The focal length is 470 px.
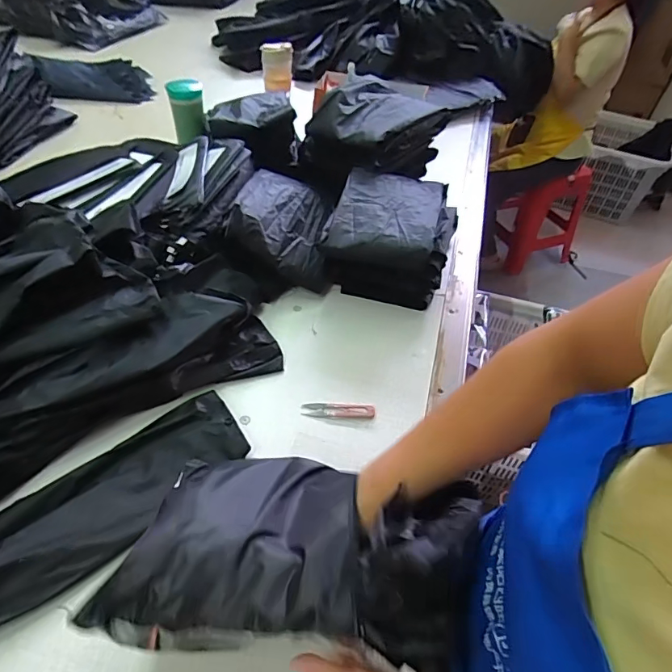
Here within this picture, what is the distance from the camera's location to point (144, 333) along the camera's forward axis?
65.6 cm

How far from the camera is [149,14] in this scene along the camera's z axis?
6.728 ft

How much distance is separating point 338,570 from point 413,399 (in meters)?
0.34

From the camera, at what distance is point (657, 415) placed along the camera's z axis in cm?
22.9

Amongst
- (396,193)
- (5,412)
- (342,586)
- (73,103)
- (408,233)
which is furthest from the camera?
(73,103)

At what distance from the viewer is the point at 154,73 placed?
5.972 ft

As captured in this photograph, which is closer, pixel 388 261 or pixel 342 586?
pixel 342 586

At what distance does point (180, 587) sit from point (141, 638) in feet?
0.16

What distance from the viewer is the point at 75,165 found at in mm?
988

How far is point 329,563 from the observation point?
39.2 centimetres

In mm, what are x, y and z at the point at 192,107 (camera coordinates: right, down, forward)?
(-324, -516, 1056)

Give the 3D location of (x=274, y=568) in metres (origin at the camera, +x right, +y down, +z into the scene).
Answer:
(-0.052, 0.197, 0.397)

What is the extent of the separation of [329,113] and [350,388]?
0.63 meters

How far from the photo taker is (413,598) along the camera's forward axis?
13.74 inches

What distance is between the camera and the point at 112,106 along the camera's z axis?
1.40 meters

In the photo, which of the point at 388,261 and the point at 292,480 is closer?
the point at 292,480

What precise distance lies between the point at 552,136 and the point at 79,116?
196.8 centimetres

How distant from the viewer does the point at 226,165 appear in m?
0.92

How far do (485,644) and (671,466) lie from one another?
0.760 ft

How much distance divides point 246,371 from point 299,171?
1.945 ft

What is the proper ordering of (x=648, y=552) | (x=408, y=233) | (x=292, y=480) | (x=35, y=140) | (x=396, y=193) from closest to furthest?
(x=648, y=552) → (x=292, y=480) → (x=408, y=233) → (x=396, y=193) → (x=35, y=140)

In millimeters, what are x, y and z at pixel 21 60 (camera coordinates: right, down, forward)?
(-815, -715, 1207)

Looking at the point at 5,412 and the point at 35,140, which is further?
the point at 35,140
